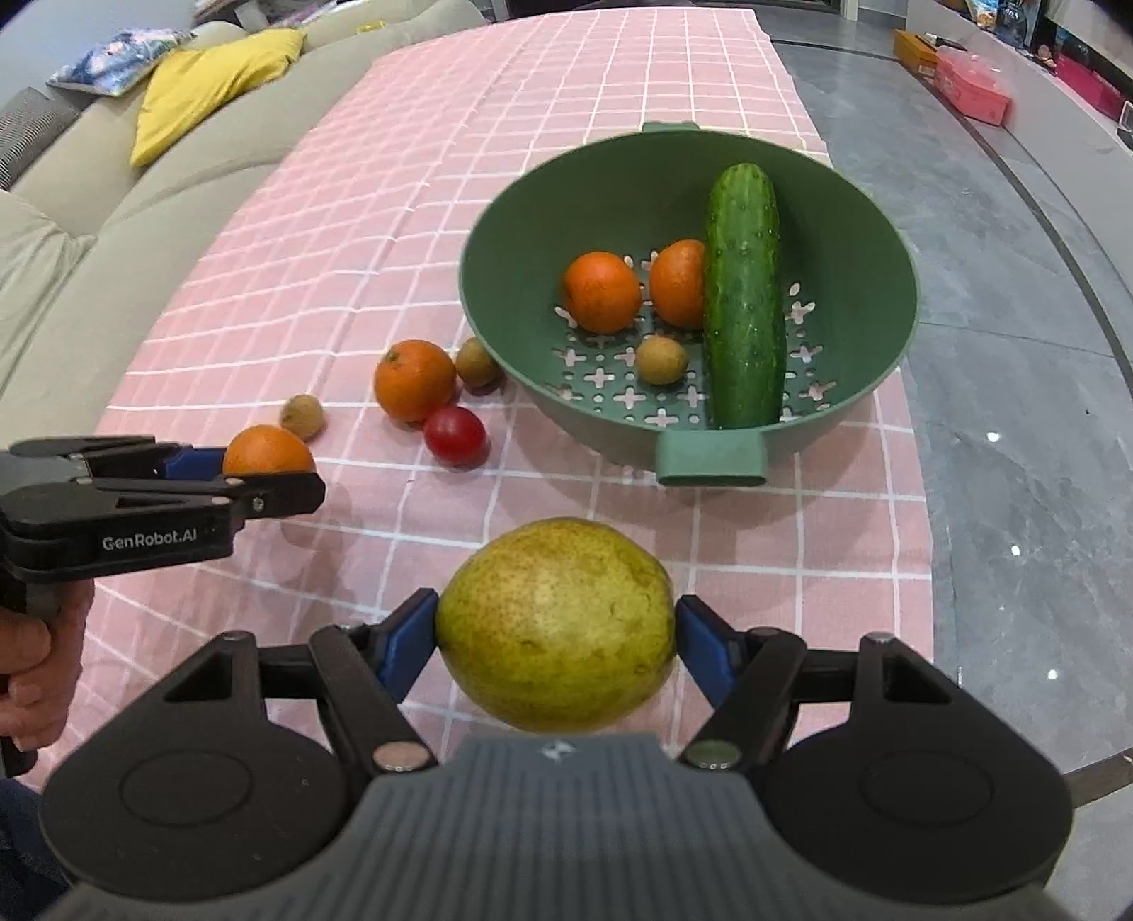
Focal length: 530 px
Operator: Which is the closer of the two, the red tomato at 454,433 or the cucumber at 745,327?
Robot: The cucumber.
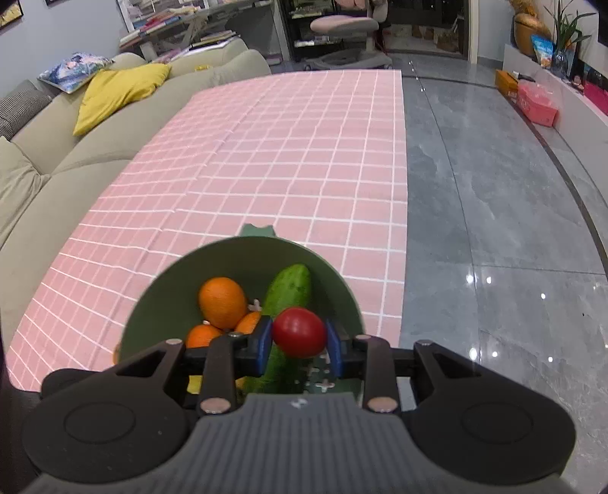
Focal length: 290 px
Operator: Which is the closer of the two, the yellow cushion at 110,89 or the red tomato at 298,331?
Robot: The red tomato.
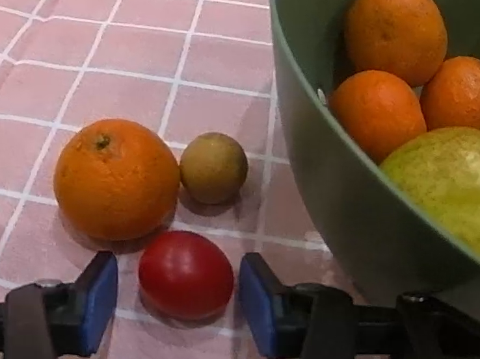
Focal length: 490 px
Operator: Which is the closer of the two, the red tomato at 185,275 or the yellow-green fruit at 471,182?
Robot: The yellow-green fruit.
